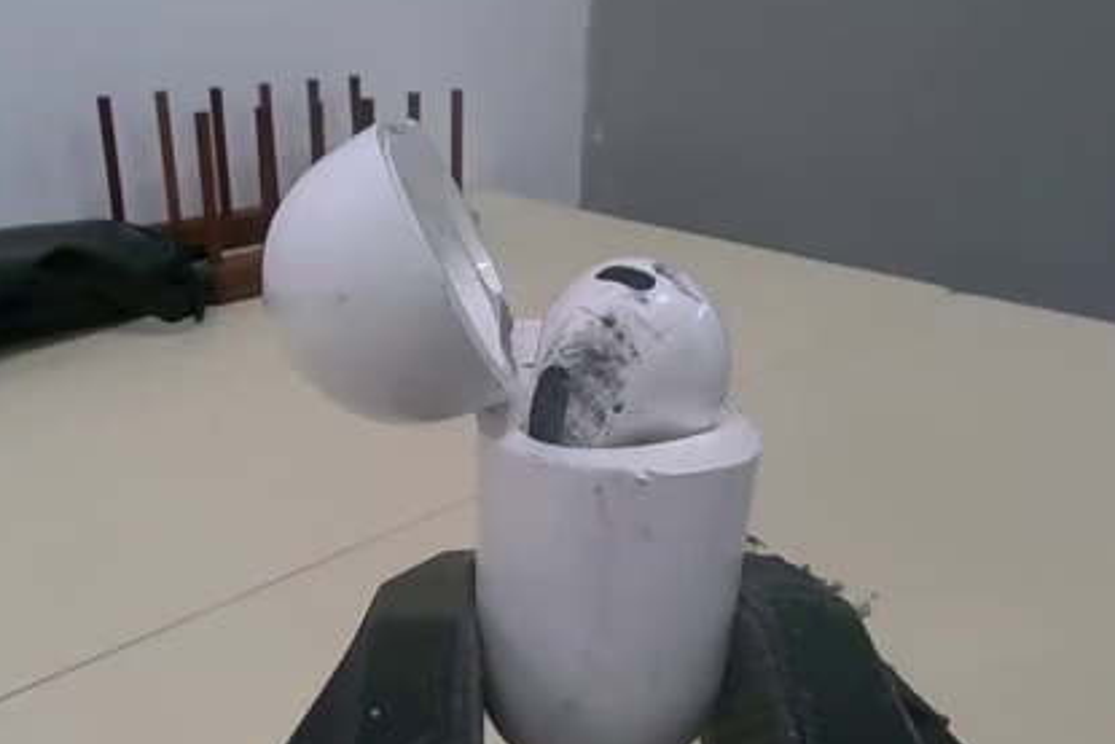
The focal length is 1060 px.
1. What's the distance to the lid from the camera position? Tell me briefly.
70 millimetres, roughly.
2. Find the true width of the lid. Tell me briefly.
Roughly 16 millimetres.
